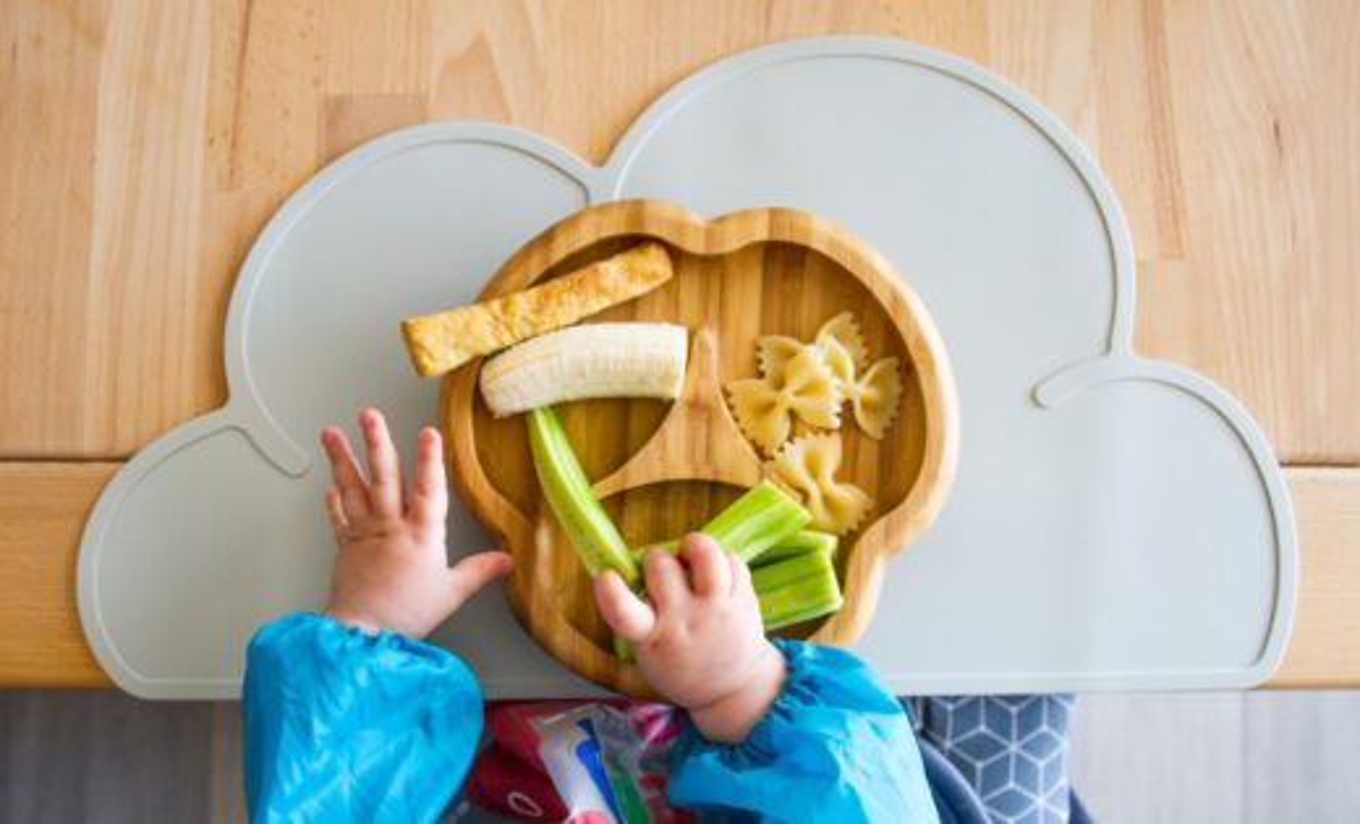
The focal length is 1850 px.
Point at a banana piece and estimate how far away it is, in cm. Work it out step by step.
Position in the image: (587, 367)
Opposite edges: (482, 383), (686, 351)
Apparent size = √((686 - 482)² + (383 - 351)²) = 206 px
Actual size ≈ 7.6 cm
Distance = focal length · actual size / apparent size = 1850 · 7.6 / 206 = 68.3 cm
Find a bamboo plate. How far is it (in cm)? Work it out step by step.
Position in the image: (699, 427)
Opposite edges: (485, 521), (919, 302)
Apparent size = √((919 - 485)² + (521 - 302)²) = 486 px
Actual size ≈ 18.2 cm
Distance = focal length · actual size / apparent size = 1850 · 18.2 / 486 = 69.3 cm
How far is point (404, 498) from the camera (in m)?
0.689
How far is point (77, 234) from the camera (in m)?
0.733
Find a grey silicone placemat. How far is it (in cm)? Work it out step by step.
Position in the image: (833, 134)
Opposite edges: (163, 438), (1261, 438)
Apparent size = 1261 - 163 = 1098 px
Actual size ≈ 43.1 cm
Distance = focal length · actual size / apparent size = 1850 · 43.1 / 1098 = 72.6 cm
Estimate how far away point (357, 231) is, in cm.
73.1
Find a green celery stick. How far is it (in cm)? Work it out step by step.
Position in the image: (576, 498)
Opposite edges: (529, 412), (629, 584)
Apparent size = √((629 - 529)² + (584 - 412)²) = 199 px
Actual size ≈ 7.3 cm
Distance = focal length · actual size / apparent size = 1850 · 7.3 / 199 = 67.9 cm
